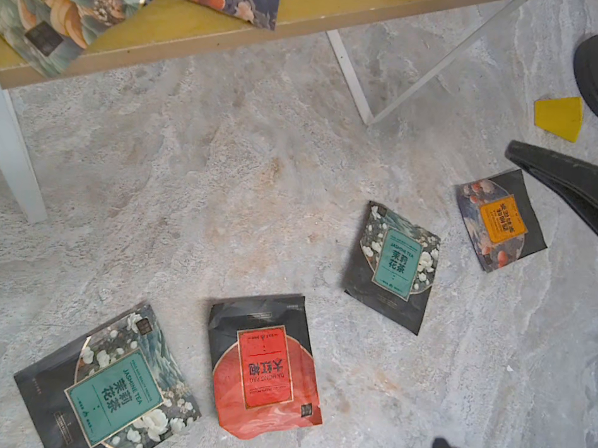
Question: how far past the surface at 563,167 is the surface at 357,303, depth-wise
Answer: Something like 5.7 inches.

Question: Compared with the surface at 519,17, is the surface at 68,317 farther from the camera?
Answer: No.

Question: The surface at 420,42 and the surface at 195,281: which one is nearer to the camera?
Answer: The surface at 195,281 is closest.

Question: Estimate how far from the lens the surface at 192,74 is.
Answer: It's 12.9 inches away.

